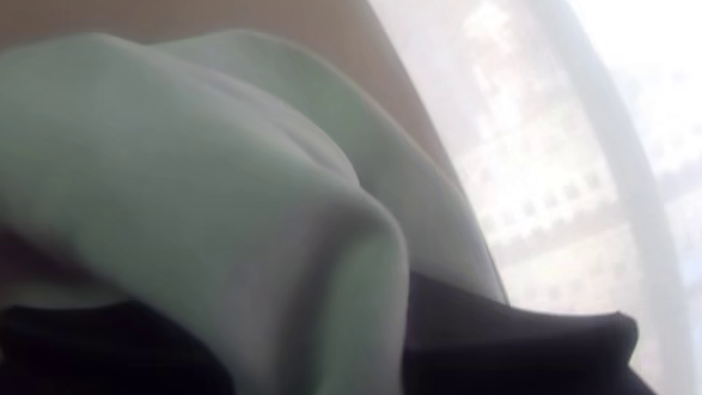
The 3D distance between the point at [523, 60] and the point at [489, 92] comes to 70 millimeters.
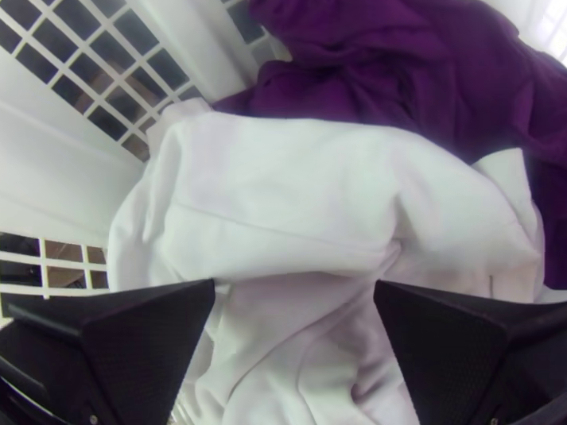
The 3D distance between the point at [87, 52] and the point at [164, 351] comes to 180 millimeters.
